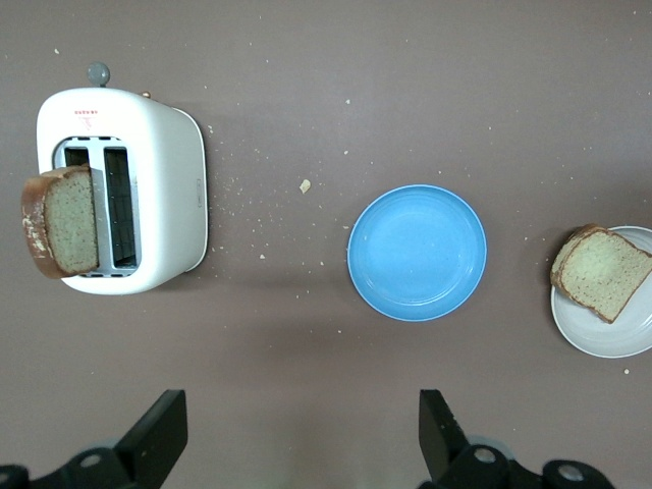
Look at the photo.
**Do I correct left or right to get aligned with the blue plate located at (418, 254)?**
Hmm, right.

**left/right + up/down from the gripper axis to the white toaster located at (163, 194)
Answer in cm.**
You'd move 17.0 centimetres left and 9.8 centimetres up.

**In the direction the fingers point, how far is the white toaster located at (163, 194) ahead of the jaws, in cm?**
Looks like 27.2 centimetres.

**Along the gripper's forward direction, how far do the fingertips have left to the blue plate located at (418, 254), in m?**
Roughly 0.419 metres.

